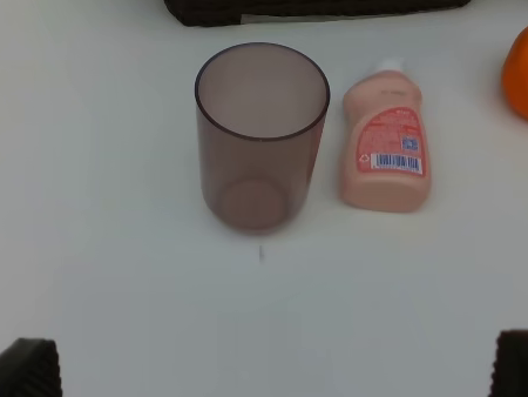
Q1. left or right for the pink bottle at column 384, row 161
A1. From what I can see, right.

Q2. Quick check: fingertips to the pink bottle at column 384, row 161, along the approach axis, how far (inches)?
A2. Approximately 11.4 inches.

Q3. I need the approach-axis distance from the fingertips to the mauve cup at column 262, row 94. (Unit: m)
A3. 0.262 meters ahead.

